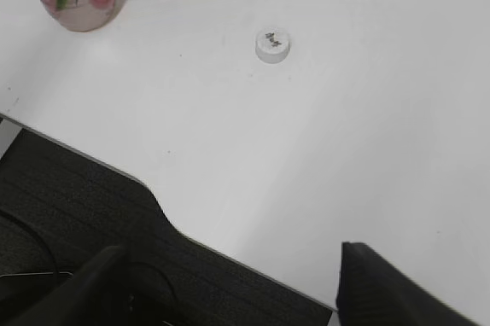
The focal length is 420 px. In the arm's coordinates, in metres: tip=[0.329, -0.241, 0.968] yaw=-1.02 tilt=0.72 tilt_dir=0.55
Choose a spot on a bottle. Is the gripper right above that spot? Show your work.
Bottle: at (75, 14)
Going straight down, the gripper lands at: (229, 313)
Error right in the picture ~ -0.129 m
Error up in the picture ~ 0.237 m
Picture right, in the arm's axes = (cos(yaw), sin(yaw)) = (cos(-1.02), sin(-1.02)) = (0.523, -0.852)
Picture up, in the arm's axes = (-sin(yaw), cos(yaw)) = (0.852, 0.523)
Move = error right * picture right + error up * picture up = -0.129 * (0.523, -0.852) + 0.237 * (0.852, 0.523) = (0.134, 0.234) m
Goal = tip + move = (0.329, -0.241) + (0.134, 0.234) = (0.463, -0.007) m
Distance to move = sqrt(0.134**2 + 0.234**2) = 0.270 m
Lined up (within 0.02 m)? 0.270 >= 0.02, so no
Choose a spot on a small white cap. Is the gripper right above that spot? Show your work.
Small white cap: at (272, 40)
Going straight down, the gripper lands at: (229, 313)
Error right in the picture ~ 0.038 m
Error up in the picture ~ 0.218 m
Picture right, in the arm's axes = (cos(yaw), sin(yaw)) = (cos(-1.02), sin(-1.02)) = (0.523, -0.852)
Picture up, in the arm's axes = (-sin(yaw), cos(yaw)) = (0.852, 0.523)
Move = error right * picture right + error up * picture up = 0.038 * (0.523, -0.852) + 0.218 * (0.852, 0.523) = (0.206, 0.082) m
Goal = tip + move = (0.329, -0.241) + (0.206, 0.082) = (0.535, -0.159) m
Distance to move = sqrt(0.206**2 + 0.082**2) = 0.222 m
Lined up (within 0.02 m)? 0.222 >= 0.02, so no
